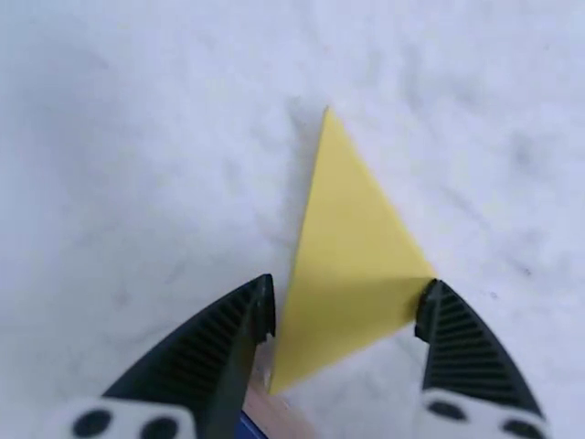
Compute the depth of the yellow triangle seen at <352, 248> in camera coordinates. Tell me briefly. I'd estimate 12.1cm.
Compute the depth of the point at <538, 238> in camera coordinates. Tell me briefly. I'd estimate 11.8cm.
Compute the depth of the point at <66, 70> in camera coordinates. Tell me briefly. I'd estimate 13.1cm.
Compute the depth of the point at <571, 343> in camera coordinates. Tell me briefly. I'd estimate 12.7cm.
